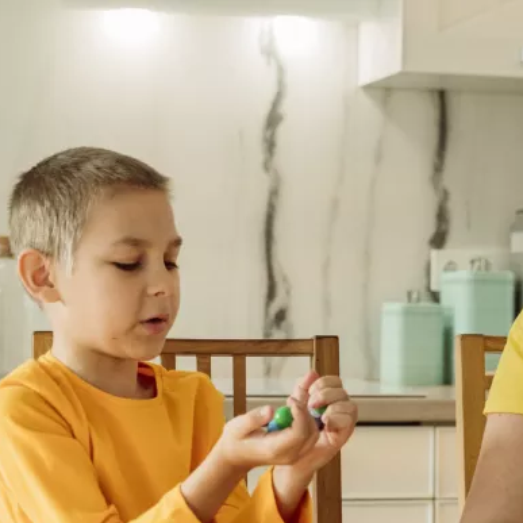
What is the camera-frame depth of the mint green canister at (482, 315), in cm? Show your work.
Opposite edges: (489, 270), (489, 371)
Actual size across the line of sight ~ 22.1 cm
Size in the image = 371 - 270 = 101 px
Focal length ~ 1390 px
Depth = focal length * actual size / size in the image = 1390 * 22.1 / 101 = 304.1 cm
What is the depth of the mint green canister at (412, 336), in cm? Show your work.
Opposite edges: (409, 295), (409, 387)
Actual size across the line of sight ~ 20.2 cm
Size in the image = 387 - 295 = 92 px
Depth = focal length * actual size / size in the image = 1390 * 20.2 / 92 = 305.2 cm
